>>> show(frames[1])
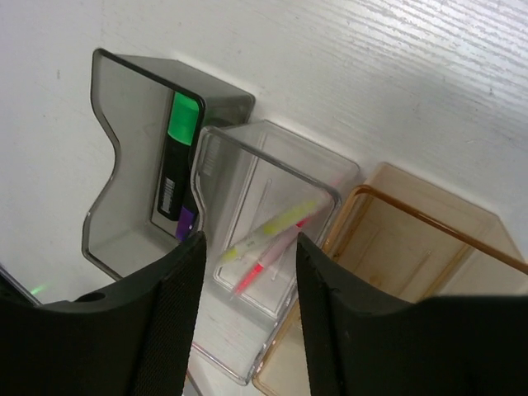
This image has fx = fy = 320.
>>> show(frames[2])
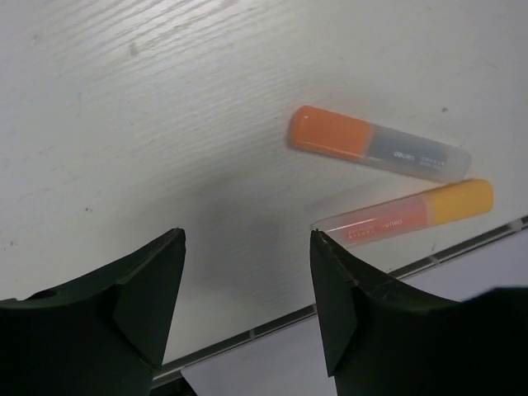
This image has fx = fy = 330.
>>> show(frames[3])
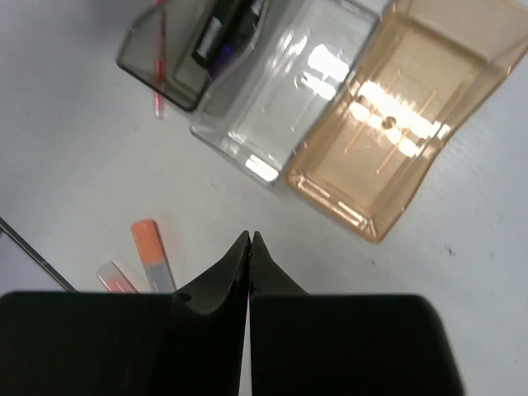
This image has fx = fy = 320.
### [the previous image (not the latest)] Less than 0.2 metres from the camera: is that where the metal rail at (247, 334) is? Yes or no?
no

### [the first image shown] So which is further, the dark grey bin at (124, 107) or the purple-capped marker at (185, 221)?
the purple-capped marker

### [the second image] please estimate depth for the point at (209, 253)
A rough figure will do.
0.22 metres

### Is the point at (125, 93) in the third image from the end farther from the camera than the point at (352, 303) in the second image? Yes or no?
yes

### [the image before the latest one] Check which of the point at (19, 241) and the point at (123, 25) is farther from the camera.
the point at (19, 241)

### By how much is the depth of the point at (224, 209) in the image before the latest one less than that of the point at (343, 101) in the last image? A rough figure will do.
0.06 metres

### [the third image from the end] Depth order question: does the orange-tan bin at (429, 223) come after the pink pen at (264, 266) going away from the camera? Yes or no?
no

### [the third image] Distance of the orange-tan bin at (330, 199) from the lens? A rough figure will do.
0.29 metres

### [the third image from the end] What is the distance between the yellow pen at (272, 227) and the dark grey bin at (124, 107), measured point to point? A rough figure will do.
0.13 metres

